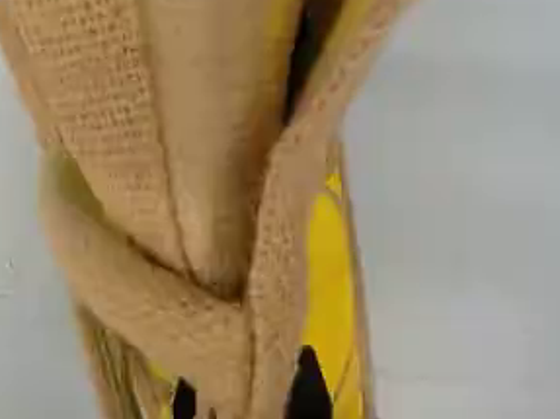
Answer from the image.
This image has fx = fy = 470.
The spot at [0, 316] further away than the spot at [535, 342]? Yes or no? No.
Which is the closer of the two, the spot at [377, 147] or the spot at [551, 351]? The spot at [377, 147].
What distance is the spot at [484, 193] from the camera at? 466 millimeters.
